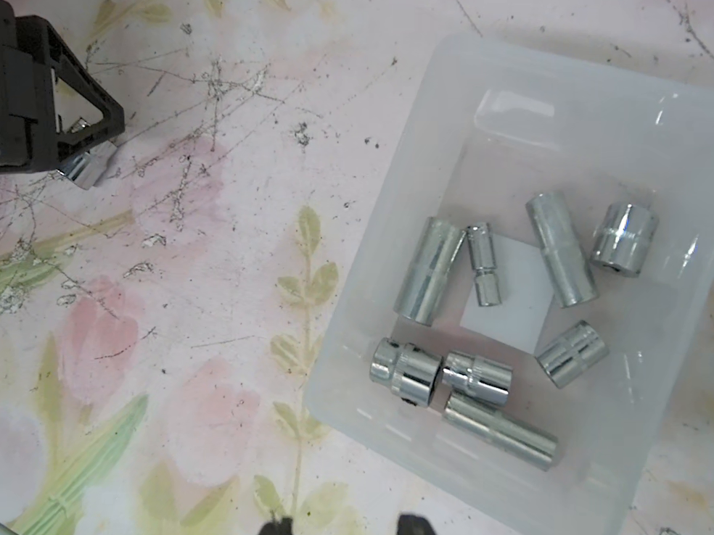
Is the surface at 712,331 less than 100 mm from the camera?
No
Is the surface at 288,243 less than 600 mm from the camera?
Yes
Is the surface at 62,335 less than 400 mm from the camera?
Yes
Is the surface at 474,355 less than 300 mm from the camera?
Yes
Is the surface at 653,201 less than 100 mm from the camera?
No
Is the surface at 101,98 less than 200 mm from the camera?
No
